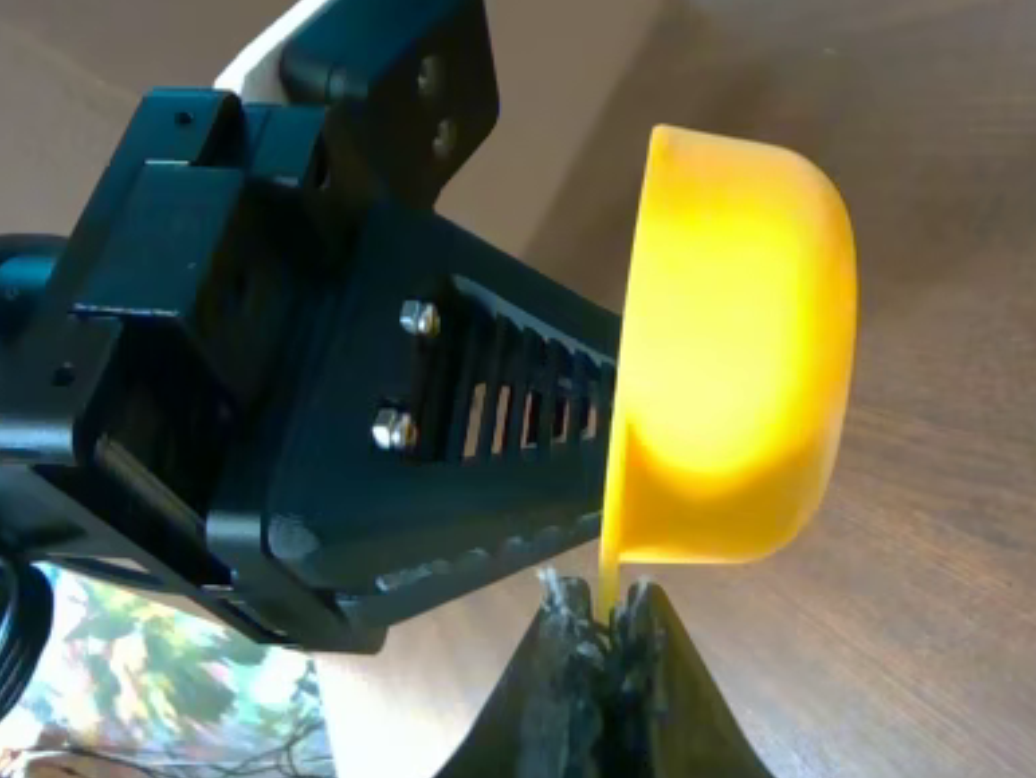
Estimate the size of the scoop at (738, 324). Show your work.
True span ≈ 5.5 cm
Opposite edges: (709, 561), (761, 145)
Span in the image = sqrt((761 - 709)^2 + (561 - 145)^2) = 419 px
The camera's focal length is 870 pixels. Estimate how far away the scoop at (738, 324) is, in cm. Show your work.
Depth = focal length * true span / span in the image = 870 * 5.5 / 419 = 11.4 cm
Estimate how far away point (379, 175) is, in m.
0.176
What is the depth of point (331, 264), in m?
0.145
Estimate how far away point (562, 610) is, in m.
0.083
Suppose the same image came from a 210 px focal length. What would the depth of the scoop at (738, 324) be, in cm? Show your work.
Depth = focal length * true span / span in the image = 210 * 5.5 / 419 = 2.8 cm
